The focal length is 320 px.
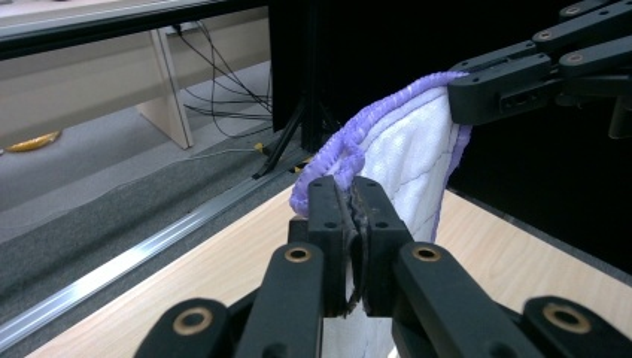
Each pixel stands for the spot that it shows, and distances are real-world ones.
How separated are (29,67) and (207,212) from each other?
0.799 metres

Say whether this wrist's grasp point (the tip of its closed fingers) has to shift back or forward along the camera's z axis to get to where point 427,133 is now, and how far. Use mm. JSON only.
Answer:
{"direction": "forward", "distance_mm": 33}

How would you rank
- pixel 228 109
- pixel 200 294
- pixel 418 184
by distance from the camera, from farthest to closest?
pixel 228 109 → pixel 200 294 → pixel 418 184

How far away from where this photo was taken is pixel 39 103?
1189 mm

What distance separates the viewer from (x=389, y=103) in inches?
5.55

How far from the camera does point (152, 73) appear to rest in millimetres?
1442

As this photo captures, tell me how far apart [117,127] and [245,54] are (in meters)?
0.874

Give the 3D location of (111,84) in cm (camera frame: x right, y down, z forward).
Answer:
(-85.2, -39.5, 133.4)

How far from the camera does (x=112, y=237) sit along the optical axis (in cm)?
127.8

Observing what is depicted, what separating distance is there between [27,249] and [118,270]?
1.303 feet

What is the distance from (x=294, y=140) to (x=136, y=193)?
0.815m

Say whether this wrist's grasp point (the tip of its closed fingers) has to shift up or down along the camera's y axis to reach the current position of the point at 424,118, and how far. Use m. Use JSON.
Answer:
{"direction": "up", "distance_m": 0.035}

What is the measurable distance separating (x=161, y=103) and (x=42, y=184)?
25.64 inches

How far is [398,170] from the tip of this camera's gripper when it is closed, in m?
0.039

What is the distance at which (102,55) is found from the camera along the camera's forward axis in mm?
1261

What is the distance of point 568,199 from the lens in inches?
37.23

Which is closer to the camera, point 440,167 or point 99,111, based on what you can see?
point 440,167

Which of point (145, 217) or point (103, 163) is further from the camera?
point (103, 163)

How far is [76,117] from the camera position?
1.300 meters

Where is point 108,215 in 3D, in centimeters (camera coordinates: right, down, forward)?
(-88.1, 15.3, 136.0)

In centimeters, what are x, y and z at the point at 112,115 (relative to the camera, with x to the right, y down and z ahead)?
(-124.7, -39.0, 196.7)

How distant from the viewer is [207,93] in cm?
214.2

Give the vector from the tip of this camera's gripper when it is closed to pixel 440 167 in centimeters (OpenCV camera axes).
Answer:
(5.1, -1.3, 4.4)

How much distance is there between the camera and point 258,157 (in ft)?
5.569

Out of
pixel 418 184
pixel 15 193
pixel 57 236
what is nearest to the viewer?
pixel 418 184

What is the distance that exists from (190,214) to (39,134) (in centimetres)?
63.5

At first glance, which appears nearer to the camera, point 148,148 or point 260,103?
point 148,148
